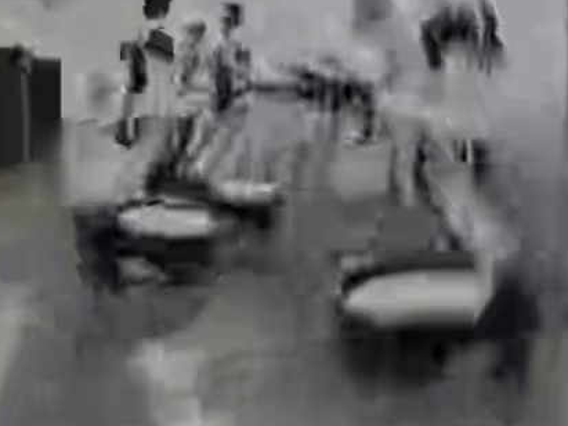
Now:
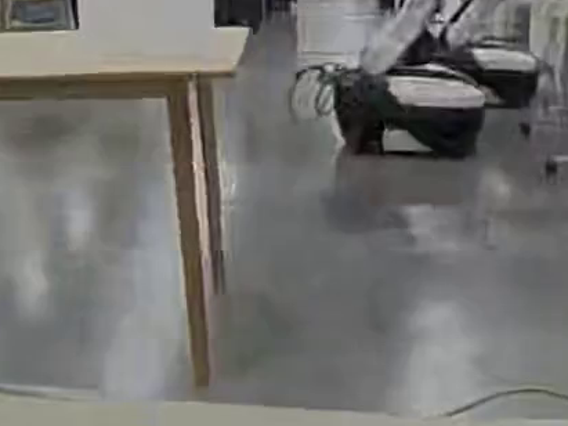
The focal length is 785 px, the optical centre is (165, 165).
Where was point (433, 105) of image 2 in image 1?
[163, 234]
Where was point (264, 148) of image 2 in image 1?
[18, 282]
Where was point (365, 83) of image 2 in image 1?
[101, 215]
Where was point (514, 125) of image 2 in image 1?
[254, 253]
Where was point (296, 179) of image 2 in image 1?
[38, 305]
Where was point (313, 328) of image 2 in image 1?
out of view
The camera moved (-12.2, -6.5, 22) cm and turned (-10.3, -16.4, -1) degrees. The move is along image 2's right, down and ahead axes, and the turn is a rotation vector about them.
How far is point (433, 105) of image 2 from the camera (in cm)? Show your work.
Match in image 1: (163, 234)
Lens distortion: too large to triangulate
Depth by eye ≈ 335.1 cm
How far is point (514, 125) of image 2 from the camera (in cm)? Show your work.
Match in image 1: (254, 253)
Lens distortion: too large to triangulate
Depth by eye ≈ 400.3 cm
